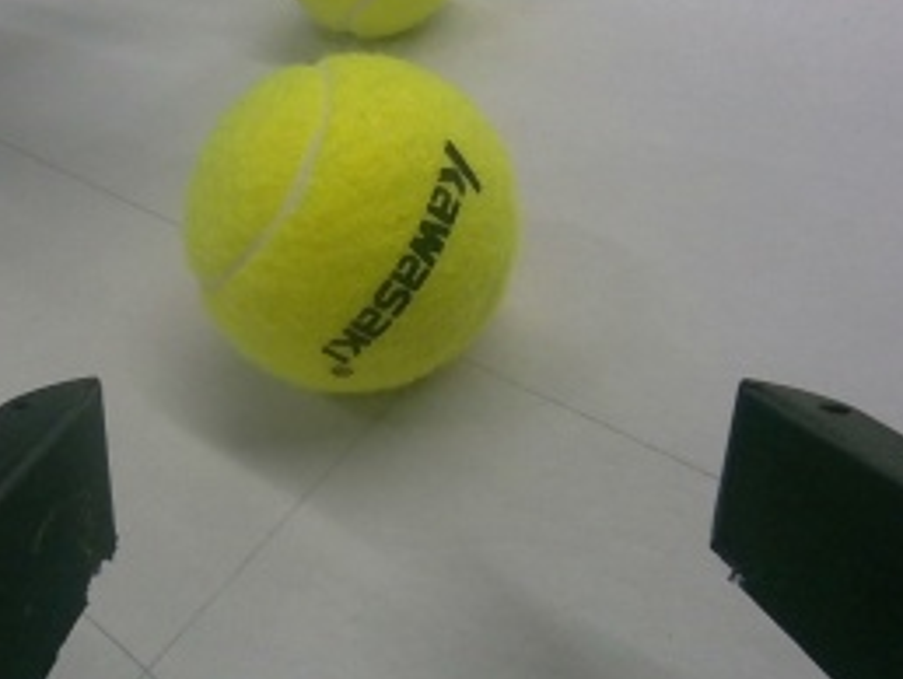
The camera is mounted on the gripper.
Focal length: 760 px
Would you say the tennis ball near (x=351, y=222) is wider than 4.5 centimeters?
(A) Yes
(B) No

(A)

How far back from the lens is the tennis ball near (x=351, y=222)?
(A) 21.8 centimeters
(B) 12.6 centimeters
(C) 7.3 centimeters
(D) 37.6 centimeters

(B)

